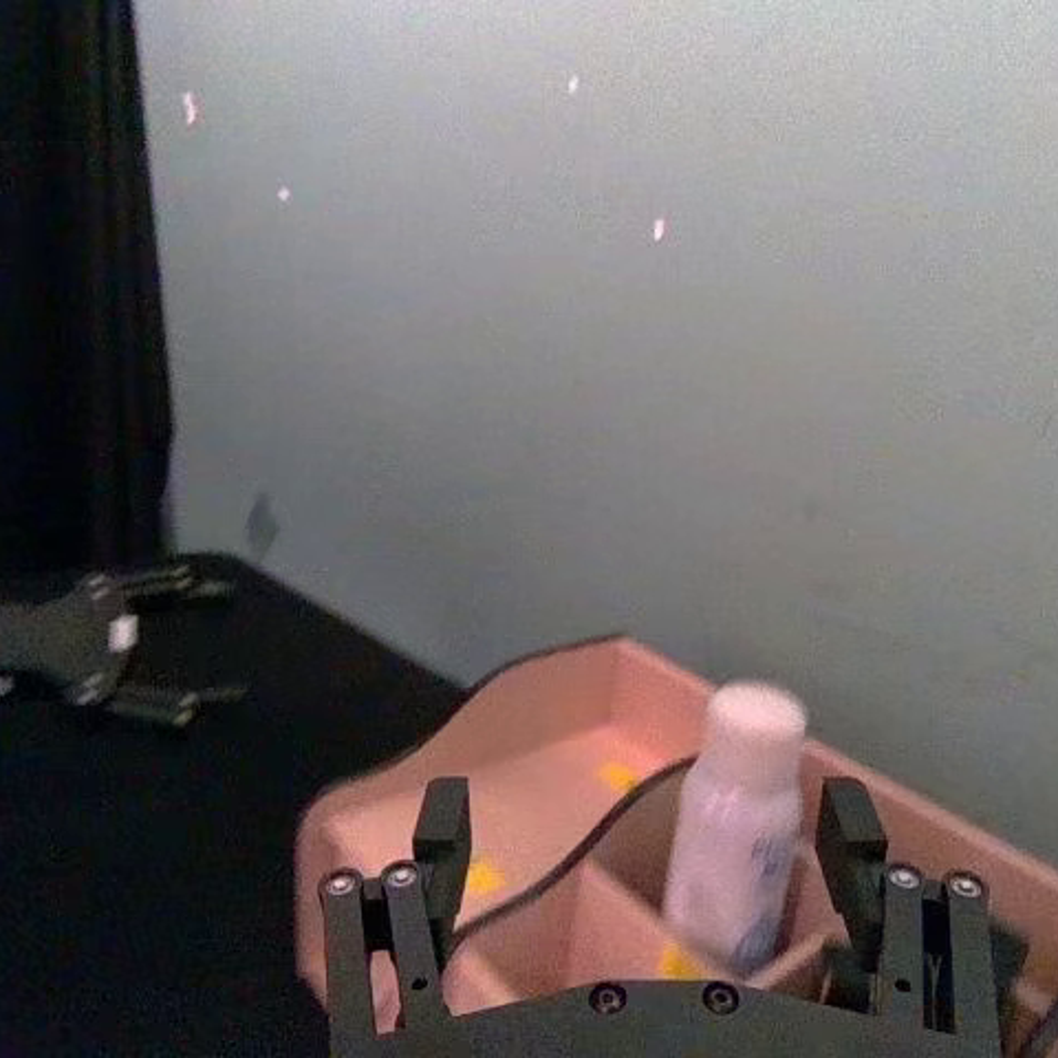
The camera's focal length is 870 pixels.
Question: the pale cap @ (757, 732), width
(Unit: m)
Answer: I'd put it at 0.032 m.

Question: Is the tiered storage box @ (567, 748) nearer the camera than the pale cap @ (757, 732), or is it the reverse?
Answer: The pale cap is closest.

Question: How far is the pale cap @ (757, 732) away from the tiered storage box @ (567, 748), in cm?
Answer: Best guess: 20.0 cm.

